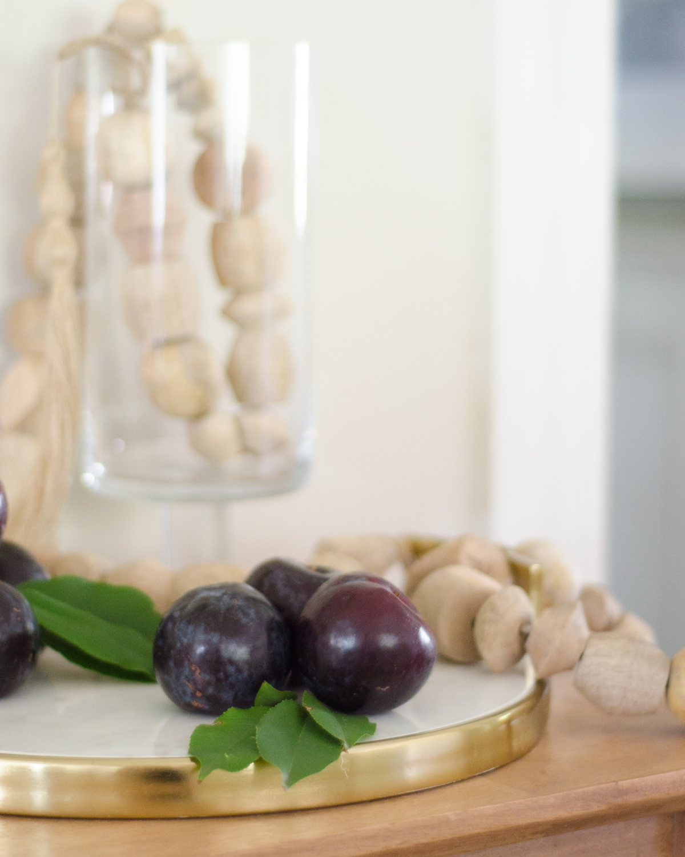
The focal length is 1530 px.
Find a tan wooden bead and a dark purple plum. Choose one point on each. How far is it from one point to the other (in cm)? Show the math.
Tan wooden bead: at (454, 608), depth ≈ 66.1 cm
Dark purple plum: at (363, 645), depth ≈ 55.4 cm
Offset in the image plane ≈ 4.1 cm
Depth offset = 66.1 - 55.4 = 10.7 cm
Total distance = √(offset in the image plane² + depth offset²) = √(4.1² + 10.7²) = 11.5 cm
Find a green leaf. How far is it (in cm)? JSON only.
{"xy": [102, 601], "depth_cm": 64.4}
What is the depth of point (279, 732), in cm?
53.9
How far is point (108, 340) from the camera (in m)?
0.830
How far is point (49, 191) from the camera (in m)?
0.813
